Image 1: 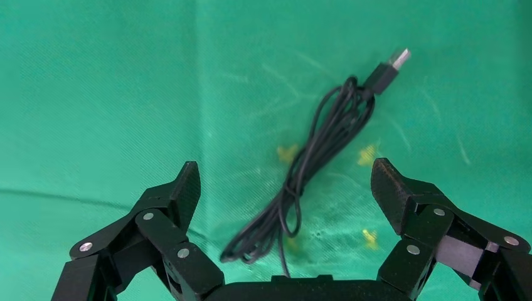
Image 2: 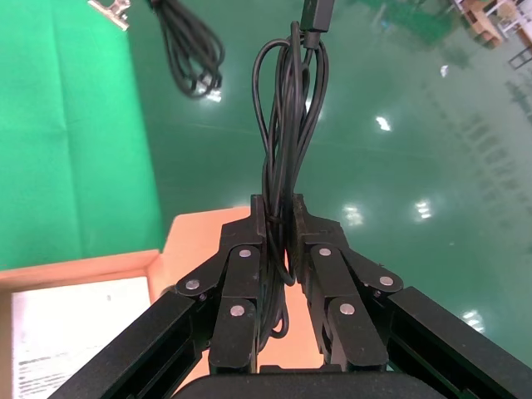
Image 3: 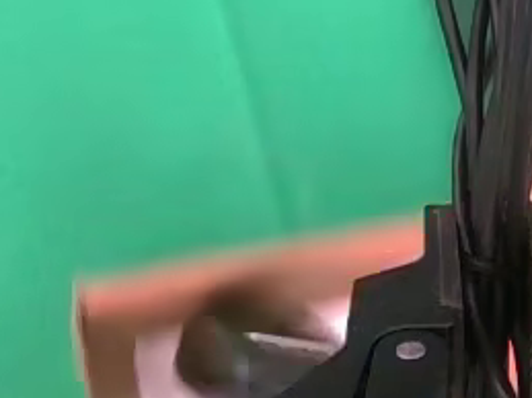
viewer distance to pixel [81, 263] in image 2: 0.386 m
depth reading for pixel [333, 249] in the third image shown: 0.375 m
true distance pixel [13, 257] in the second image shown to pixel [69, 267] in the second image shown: 0.071 m
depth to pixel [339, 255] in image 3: 0.373 m
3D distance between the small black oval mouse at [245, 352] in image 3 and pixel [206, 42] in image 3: 0.142 m
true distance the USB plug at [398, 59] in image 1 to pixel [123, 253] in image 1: 0.190 m
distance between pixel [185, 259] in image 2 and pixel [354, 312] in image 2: 0.356 m
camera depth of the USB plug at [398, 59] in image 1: 0.182 m
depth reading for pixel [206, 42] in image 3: 0.412 m
